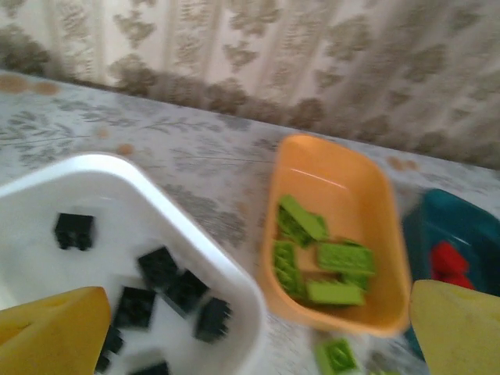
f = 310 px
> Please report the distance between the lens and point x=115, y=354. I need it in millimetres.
In camera coordinates, point x=115, y=354 has a depth of 256 millimetres.
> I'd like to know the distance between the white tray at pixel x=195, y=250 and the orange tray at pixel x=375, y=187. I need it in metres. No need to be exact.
The distance of the white tray at pixel x=195, y=250 from the orange tray at pixel x=375, y=187 is about 0.27 metres.
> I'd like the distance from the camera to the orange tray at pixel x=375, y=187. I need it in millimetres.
The distance between the lens and the orange tray at pixel x=375, y=187 is 426 millimetres.
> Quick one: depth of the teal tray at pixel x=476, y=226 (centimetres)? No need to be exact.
The estimated depth of the teal tray at pixel x=476, y=226 from the camera is 46 centimetres.
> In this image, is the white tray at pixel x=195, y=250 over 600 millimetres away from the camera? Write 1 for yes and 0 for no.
0
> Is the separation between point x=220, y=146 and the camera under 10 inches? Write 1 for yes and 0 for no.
0
